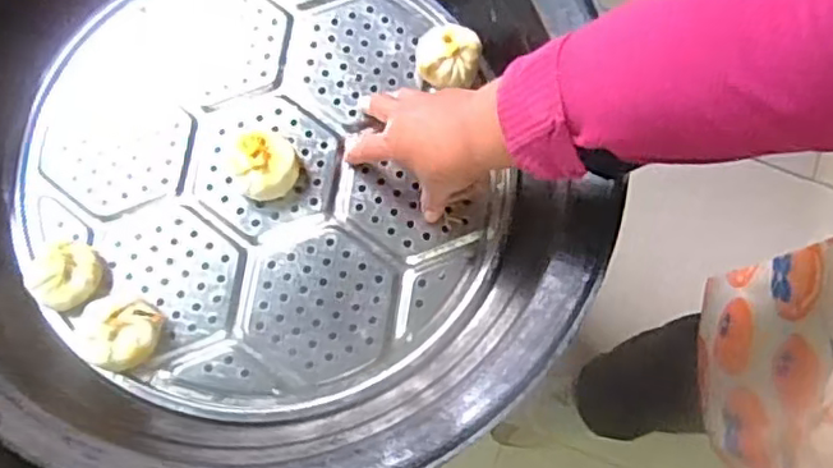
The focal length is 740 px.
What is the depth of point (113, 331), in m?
0.598
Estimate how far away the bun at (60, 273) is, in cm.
62.6
